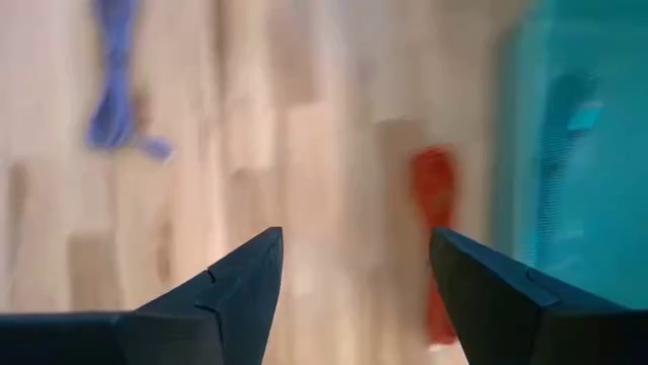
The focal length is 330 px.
Euclidean the surface at column 408, row 306–the surface at column 541, row 195 - 14.2 centimeters
distance camera to the surface at column 115, row 297 - 27.0 centimeters
the surface at column 572, row 278 range from camera - 26.7 centimeters
